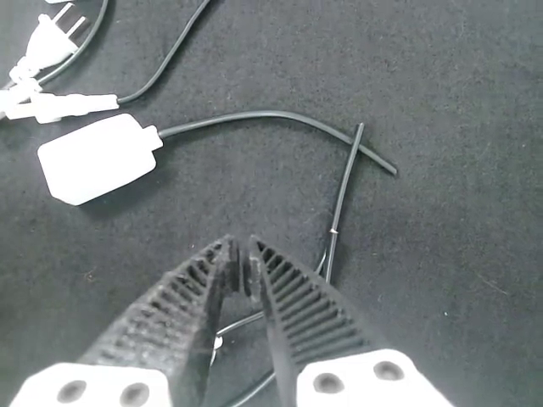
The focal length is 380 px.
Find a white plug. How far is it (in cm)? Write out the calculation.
Position in the image: (106, 154)
Endpoints: (47, 180), (157, 133)
Span in the image = sqrt((157 - 47)^2 + (180 - 133)^2) = 120 px
Actual span ≈ 5.6 cm
Depth = focal length * actual span / span in the image = 380 * 5.6 / 120 = 17.7 cm
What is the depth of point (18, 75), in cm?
21.2
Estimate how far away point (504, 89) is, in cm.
19.1
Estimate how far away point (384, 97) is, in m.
0.195
